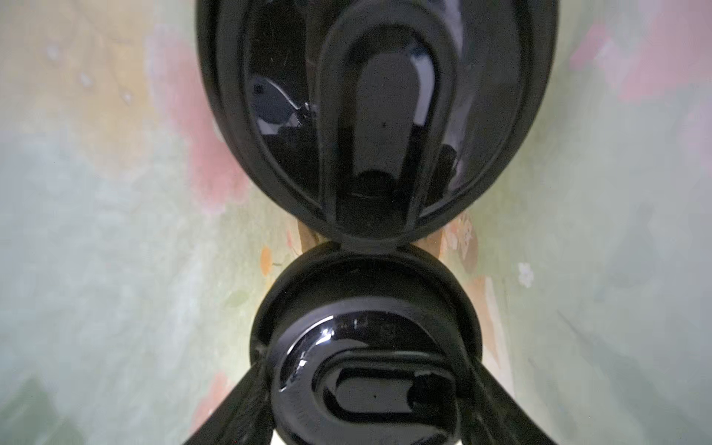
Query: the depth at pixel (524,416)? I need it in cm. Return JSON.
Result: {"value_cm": 6.7}
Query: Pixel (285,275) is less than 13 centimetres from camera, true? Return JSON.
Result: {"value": true}
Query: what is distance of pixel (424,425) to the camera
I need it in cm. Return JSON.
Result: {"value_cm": 7.8}
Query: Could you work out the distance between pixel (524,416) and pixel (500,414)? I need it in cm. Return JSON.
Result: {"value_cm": 0.6}
